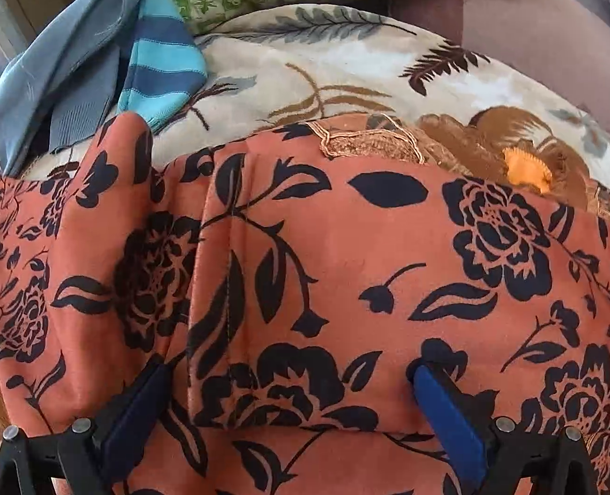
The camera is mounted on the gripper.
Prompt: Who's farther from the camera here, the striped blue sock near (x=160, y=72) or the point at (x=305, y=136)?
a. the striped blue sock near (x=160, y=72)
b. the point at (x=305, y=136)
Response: a

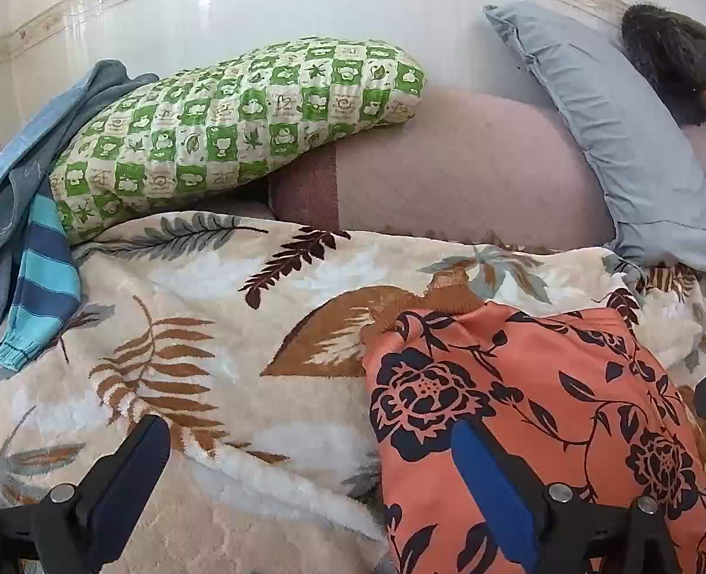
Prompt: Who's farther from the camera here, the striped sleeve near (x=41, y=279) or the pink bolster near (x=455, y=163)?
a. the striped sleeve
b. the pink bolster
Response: b

